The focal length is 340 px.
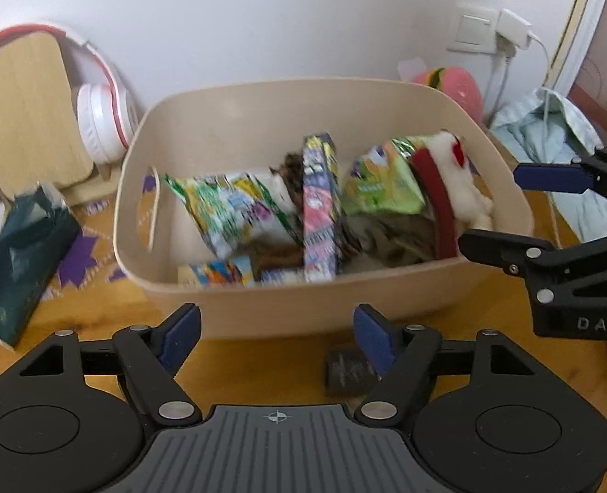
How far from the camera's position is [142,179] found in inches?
10.00

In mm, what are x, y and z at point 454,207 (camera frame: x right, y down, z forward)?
(124, -30, 262)

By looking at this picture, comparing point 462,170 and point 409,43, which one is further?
point 409,43

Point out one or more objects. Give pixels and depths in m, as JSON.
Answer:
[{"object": "beige bin", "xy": [505, 185], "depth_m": 0.265}, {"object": "table", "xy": [261, 364], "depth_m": 0.287}, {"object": "green packet", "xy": [381, 178], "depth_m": 0.308}, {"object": "tall box", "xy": [319, 208], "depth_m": 0.287}]

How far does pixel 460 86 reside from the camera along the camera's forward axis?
37.4cm

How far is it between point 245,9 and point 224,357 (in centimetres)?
37.7

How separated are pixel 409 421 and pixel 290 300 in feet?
0.492

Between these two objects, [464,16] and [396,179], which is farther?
[464,16]

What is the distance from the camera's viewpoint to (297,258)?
0.310 m

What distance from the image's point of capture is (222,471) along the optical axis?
4.7 centimetres

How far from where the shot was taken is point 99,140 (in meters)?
0.292

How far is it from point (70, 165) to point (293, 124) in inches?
10.33

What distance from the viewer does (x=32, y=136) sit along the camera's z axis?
27.8 centimetres

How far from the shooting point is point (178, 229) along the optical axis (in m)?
0.309

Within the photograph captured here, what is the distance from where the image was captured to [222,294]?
0.189 metres

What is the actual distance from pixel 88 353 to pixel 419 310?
0.266 meters

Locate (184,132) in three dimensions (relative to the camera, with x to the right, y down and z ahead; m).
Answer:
(-0.117, -0.112, 0.312)

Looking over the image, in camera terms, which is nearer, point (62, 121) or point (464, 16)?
point (62, 121)
